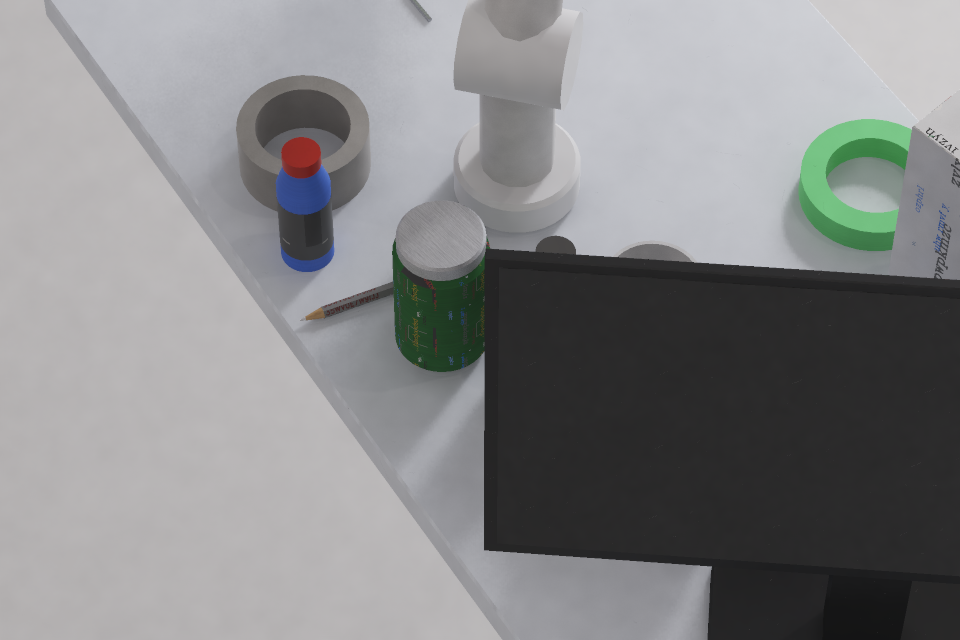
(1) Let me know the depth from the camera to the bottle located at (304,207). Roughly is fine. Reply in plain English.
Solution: The camera is 2.5 m from the bottle located at (304,207).
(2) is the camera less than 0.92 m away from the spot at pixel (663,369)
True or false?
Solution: false
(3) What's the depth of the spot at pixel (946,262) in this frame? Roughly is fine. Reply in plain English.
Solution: Around 2.5 m.
